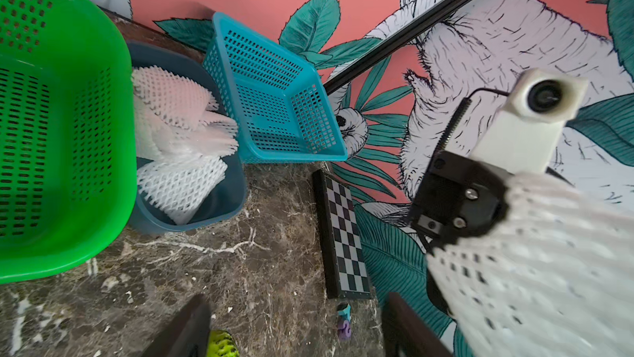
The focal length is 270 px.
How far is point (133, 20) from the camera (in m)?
0.474
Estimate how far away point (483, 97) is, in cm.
65.9
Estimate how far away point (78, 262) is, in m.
0.200
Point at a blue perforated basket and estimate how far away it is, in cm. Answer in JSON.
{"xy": [267, 80], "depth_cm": 66.2}
